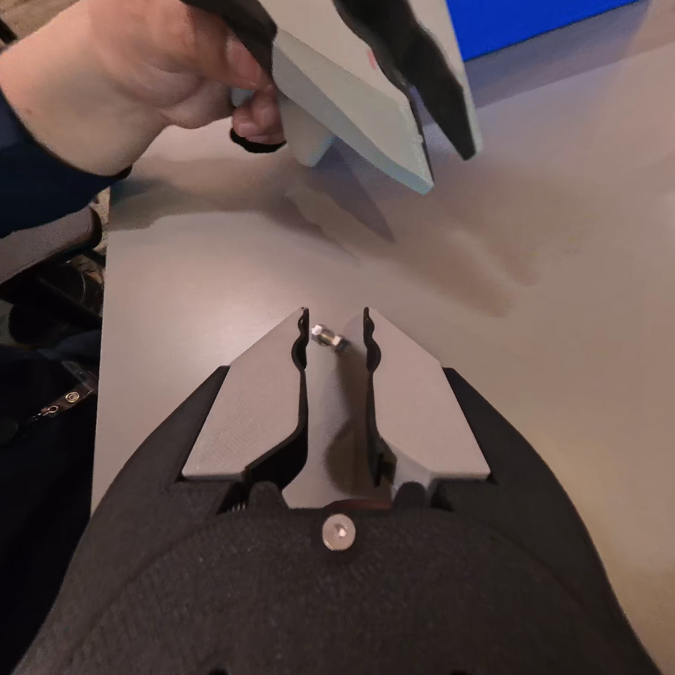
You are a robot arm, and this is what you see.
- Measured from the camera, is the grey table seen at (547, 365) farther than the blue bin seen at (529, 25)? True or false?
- False
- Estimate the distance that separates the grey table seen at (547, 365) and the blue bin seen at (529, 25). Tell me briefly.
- 25.4 cm or so.
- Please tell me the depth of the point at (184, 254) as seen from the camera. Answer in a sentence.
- I'd say 21.6 cm.
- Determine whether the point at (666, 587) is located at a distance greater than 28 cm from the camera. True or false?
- False
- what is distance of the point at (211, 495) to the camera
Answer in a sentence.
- The camera is 5.9 cm from the point at (211, 495).
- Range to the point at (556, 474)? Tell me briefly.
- About 13.1 cm.
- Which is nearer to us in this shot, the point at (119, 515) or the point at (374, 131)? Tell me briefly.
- The point at (119, 515), it seems.
